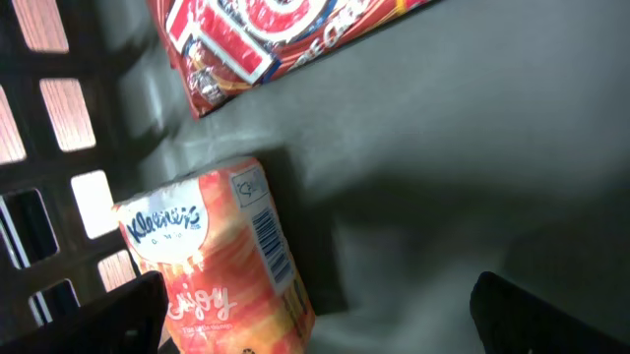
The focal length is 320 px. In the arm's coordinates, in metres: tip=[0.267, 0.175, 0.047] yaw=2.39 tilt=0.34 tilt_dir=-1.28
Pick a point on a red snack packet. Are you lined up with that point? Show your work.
Red snack packet: at (237, 40)
Spot straight below the gripper: (337, 245)
Offset right in the image ≈ -0.031 m
Offset up in the image ≈ 0.073 m
Image right, in the arm's axes = (cos(yaw), sin(yaw)) = (cos(2.39), sin(2.39)) = (-0.731, 0.683)
Image up, in the arm's axes = (-sin(yaw), cos(yaw)) = (-0.683, -0.731)
Move = offset right × image right + offset up × image up = -0.031 × (-0.731, 0.683) + 0.073 × (-0.683, -0.731) = (-0.027, -0.075) m
New position = tip + move = (0.267, 0.175) + (-0.027, -0.075) = (0.240, 0.100) m
Distance to move = √((-0.027)² + (-0.075)²) = 0.080 m
Lined up (within 0.02 m)? 0.080 ≥ 0.02, so no
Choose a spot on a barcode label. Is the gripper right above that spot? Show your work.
Barcode label: at (270, 237)
Spot straight below the gripper: (337, 245)
Offset right in the image ≈ -0.021 m
Offset up in the image ≈ 0.008 m
Image right, in the arm's axes = (cos(yaw), sin(yaw)) = (cos(2.39), sin(2.39)) = (-0.731, 0.683)
Image up, in the arm's axes = (-sin(yaw), cos(yaw)) = (-0.683, -0.731)
Move = offset right × image right + offset up × image up = -0.021 × (-0.731, 0.683) + 0.008 × (-0.683, -0.731) = (0.010, -0.020) m
New position = tip + move = (0.267, 0.175) + (0.010, -0.020) = (0.277, 0.155) m
Distance to move = √(0.010² + (-0.020)²) = 0.022 m
Lined up (within 0.02 m)? 0.022 ≥ 0.02, so no
